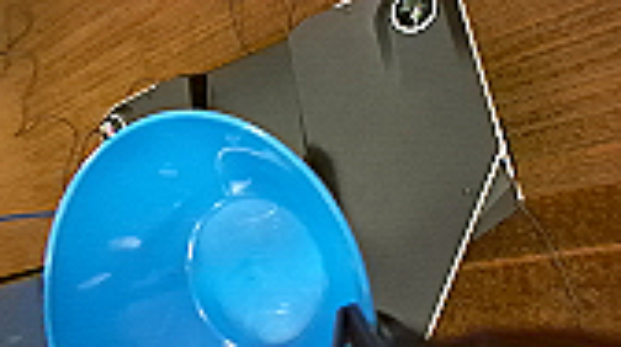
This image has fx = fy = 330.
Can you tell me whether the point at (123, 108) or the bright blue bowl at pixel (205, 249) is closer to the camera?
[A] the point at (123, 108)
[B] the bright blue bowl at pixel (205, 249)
B
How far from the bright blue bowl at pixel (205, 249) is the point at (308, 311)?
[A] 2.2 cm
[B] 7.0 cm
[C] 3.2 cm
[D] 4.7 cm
B
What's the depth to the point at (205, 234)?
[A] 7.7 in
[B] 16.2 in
A
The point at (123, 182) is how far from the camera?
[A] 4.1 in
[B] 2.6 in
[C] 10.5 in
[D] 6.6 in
D
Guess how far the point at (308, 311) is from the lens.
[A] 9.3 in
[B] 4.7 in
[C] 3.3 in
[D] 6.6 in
D
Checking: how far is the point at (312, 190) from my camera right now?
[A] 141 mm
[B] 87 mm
A
